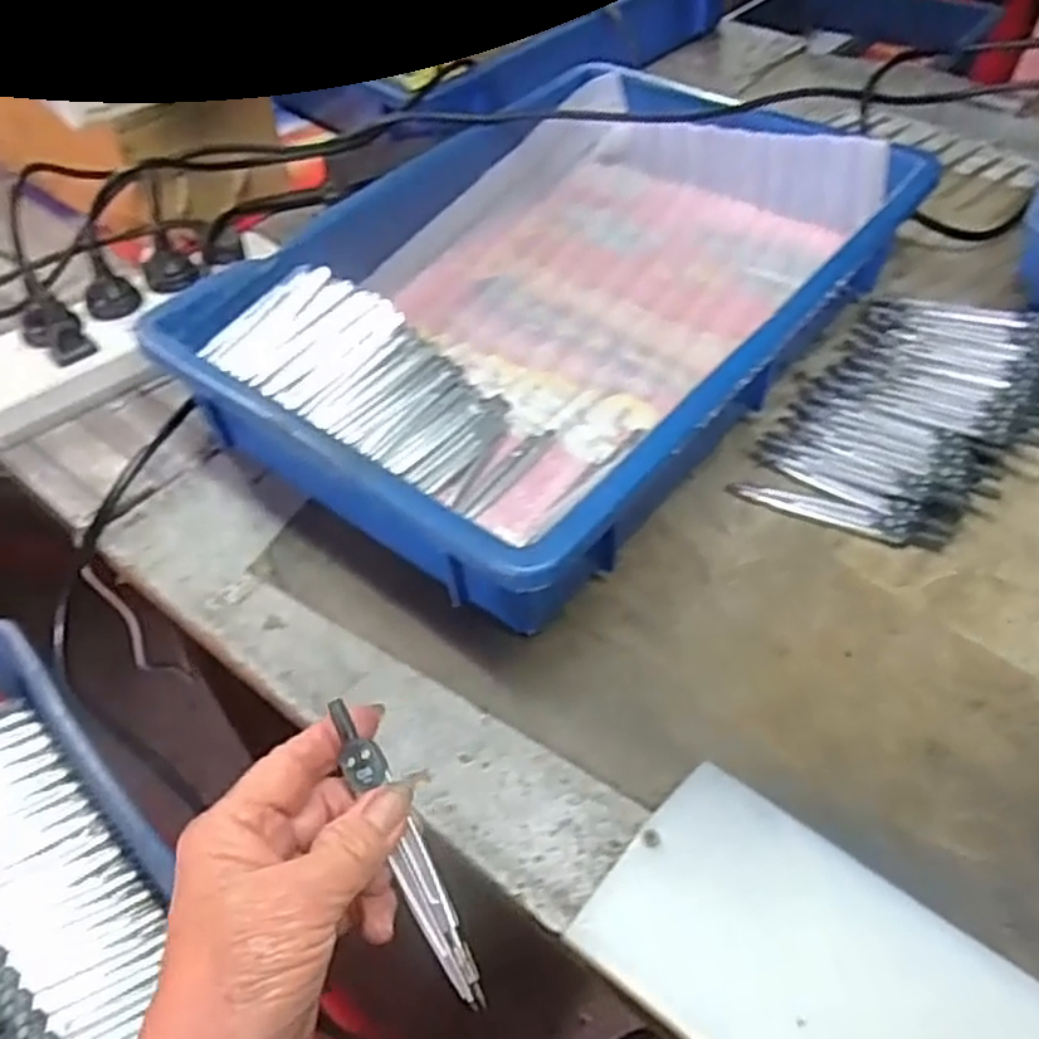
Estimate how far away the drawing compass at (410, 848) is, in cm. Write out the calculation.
Edge pixels: (332, 701), (483, 1009)
True size: about 12.1 cm
Size in the image = sqrt((483 - 332)^2 + (1009 - 701)^2) = 343 px
Focal length: about 890 px
Depth = focal length * true size / size in the image = 890 * 12.1 / 343 = 31.4 cm
